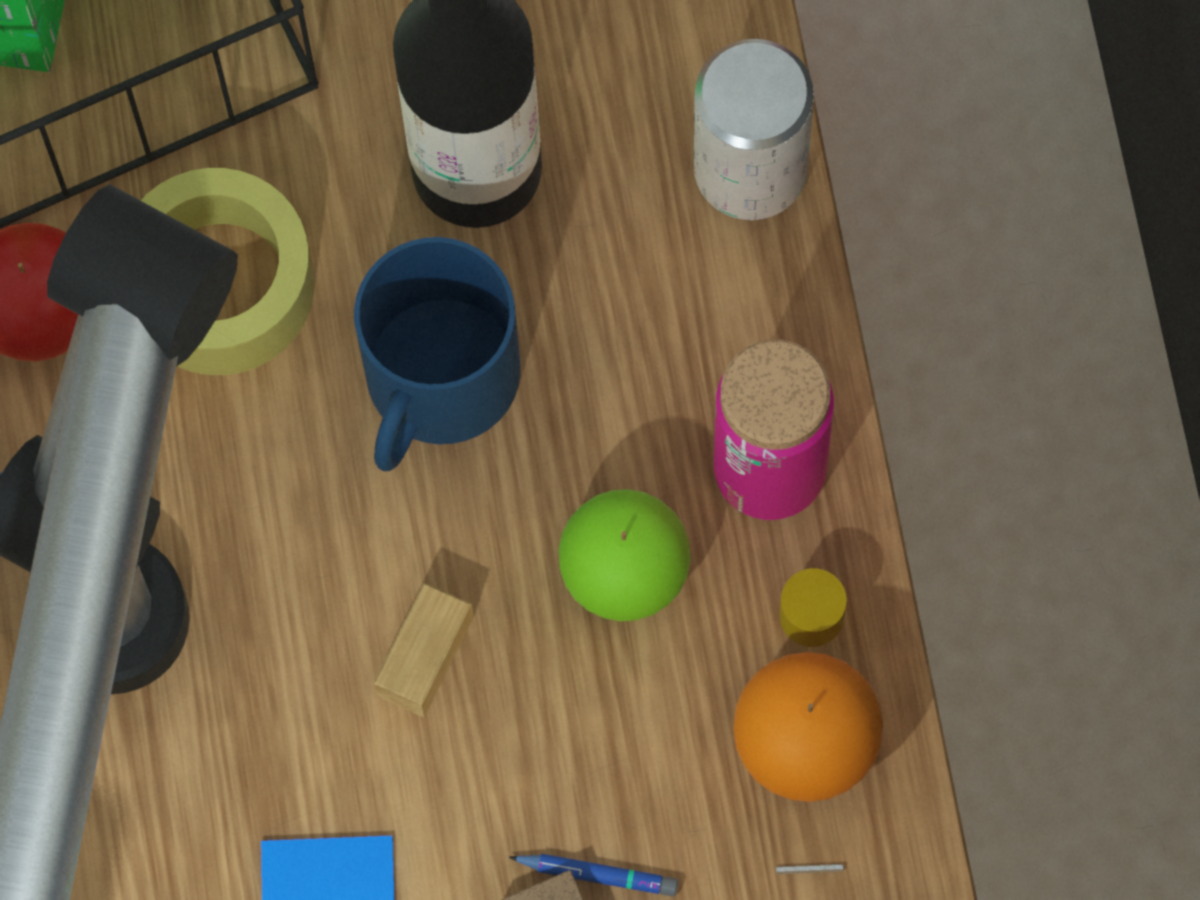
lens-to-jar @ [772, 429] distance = 2.45 m
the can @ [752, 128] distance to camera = 2.52 m
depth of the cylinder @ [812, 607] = 2.53 m
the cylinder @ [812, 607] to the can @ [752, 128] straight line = 0.27 m
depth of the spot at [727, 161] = 2.55 m
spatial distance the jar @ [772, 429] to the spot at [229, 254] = 0.34 m
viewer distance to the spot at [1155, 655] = 3.22 m
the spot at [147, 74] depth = 2.54 m
